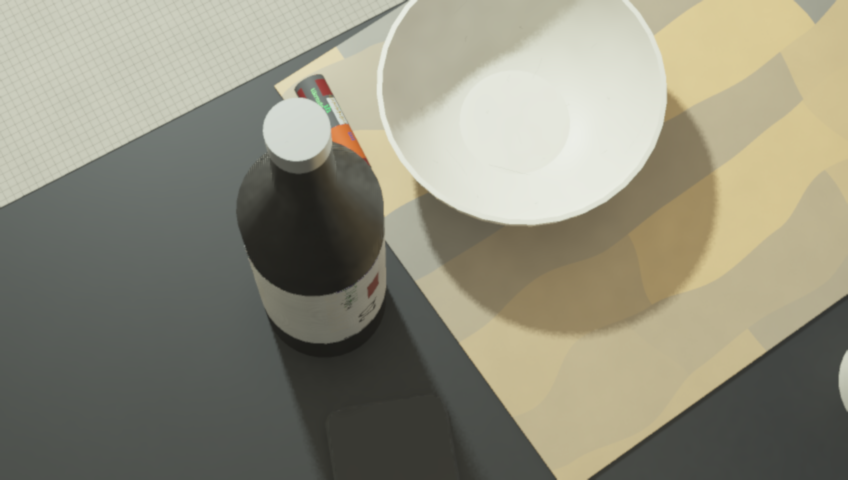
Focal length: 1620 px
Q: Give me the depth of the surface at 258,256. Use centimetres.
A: 82.0
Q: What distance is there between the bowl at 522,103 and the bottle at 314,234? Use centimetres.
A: 28.7
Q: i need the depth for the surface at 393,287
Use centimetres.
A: 101.1
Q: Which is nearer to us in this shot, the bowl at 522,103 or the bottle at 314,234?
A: bottle
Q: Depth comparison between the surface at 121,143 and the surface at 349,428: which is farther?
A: surface at 121,143
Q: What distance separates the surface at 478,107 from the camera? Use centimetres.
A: 103.9
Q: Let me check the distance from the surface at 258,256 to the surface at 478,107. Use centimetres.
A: 26.6
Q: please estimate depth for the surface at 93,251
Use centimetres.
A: 101.5
